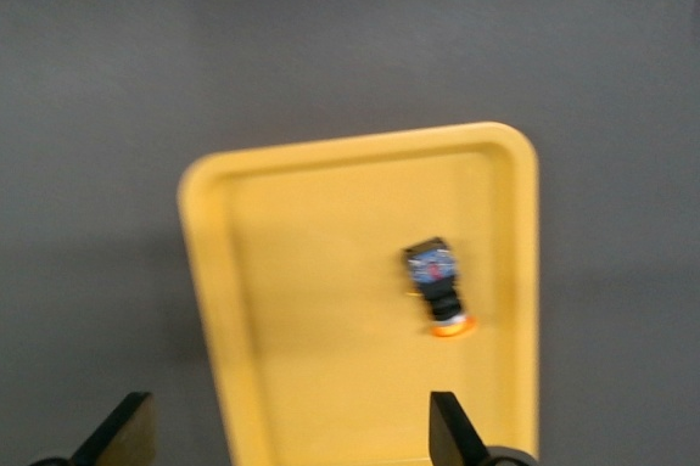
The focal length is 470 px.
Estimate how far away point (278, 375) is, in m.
0.43
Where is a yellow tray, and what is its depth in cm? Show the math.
Pixel: (328, 361)
Edges: (208, 339), (535, 303)
Size in pixels = √((535 - 208)² + (339 - 303)²) = 329 px
Physical size ≈ 26.7 cm
Depth = focal length × physical size / size in pixels = 470 × 26.7 / 329 = 38.1 cm
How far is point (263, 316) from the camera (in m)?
0.41
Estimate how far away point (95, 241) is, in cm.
40.5
